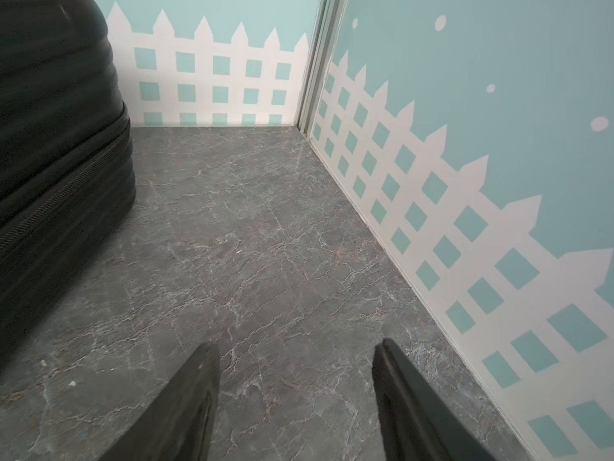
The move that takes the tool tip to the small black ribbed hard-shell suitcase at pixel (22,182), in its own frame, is 7.6 inches to the left, 0.7 inches up and 4.5 inches forward.
